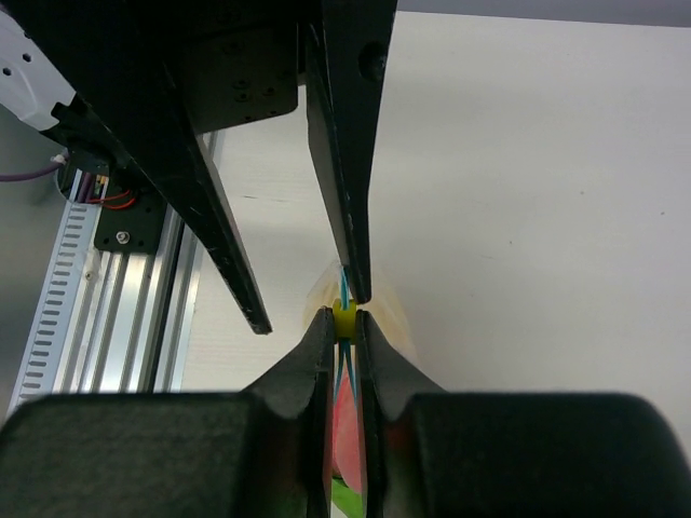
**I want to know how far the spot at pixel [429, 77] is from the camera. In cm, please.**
52.9 cm.

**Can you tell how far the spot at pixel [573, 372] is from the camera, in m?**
0.433 m.

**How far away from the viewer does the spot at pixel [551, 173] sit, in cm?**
49.2 cm.

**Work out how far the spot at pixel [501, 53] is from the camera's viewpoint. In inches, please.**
21.2 in.

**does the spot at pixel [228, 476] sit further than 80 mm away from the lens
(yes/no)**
No.

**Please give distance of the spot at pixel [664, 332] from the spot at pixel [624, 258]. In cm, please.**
8.7 cm.

